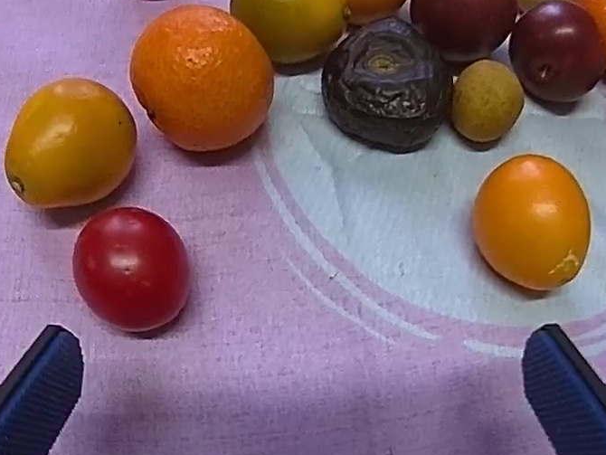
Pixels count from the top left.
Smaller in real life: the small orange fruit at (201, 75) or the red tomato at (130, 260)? the red tomato
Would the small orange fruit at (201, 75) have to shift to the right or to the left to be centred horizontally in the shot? right
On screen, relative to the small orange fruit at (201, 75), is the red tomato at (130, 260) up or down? down
